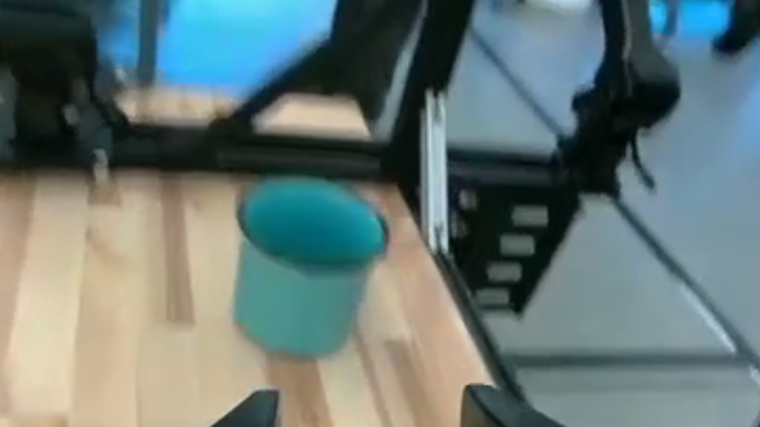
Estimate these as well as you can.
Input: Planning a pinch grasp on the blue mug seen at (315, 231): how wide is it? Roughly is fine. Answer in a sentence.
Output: I'd estimate 91 millimetres.
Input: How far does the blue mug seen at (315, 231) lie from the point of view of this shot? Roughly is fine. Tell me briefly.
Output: About 531 millimetres.
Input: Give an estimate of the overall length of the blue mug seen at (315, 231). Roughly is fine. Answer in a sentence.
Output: I'd say 135 millimetres.
